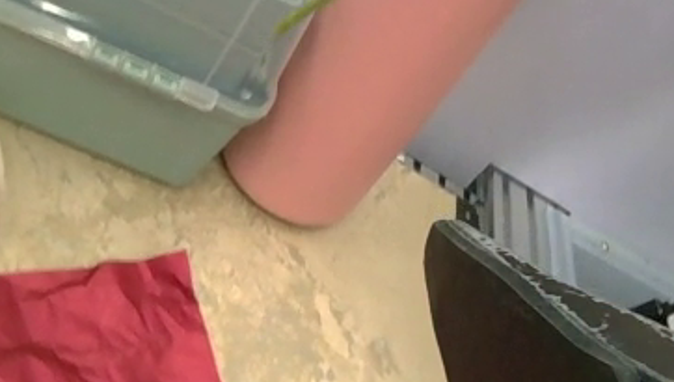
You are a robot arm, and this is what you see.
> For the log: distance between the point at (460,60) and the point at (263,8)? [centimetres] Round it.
around 15cm
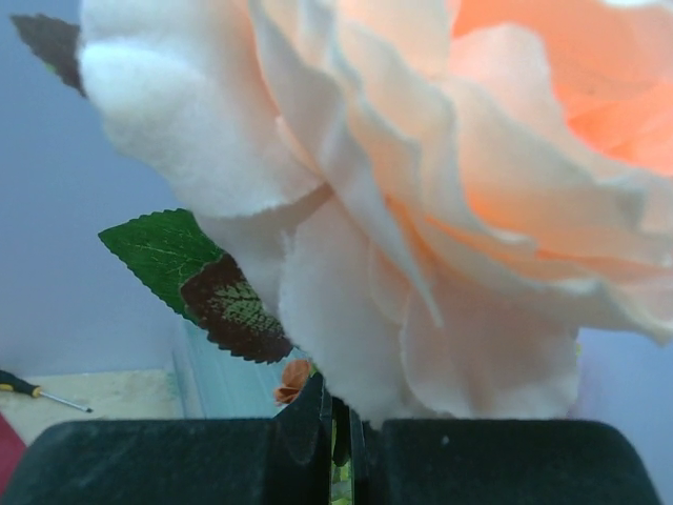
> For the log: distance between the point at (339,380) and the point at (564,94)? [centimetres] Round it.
around 7cm
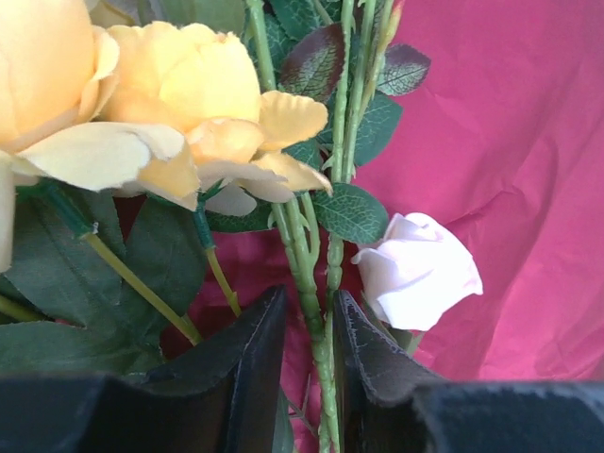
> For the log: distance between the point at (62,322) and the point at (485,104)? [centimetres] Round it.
around 19cm
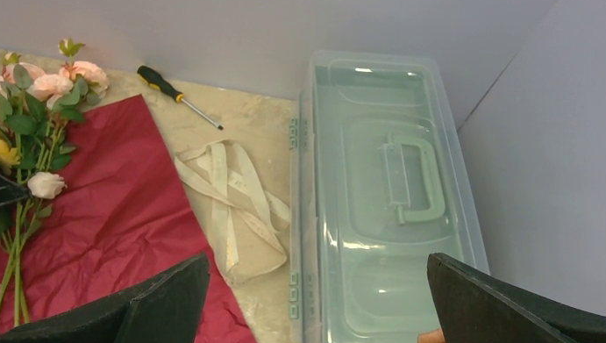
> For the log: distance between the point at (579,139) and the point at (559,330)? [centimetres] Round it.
around 44cm
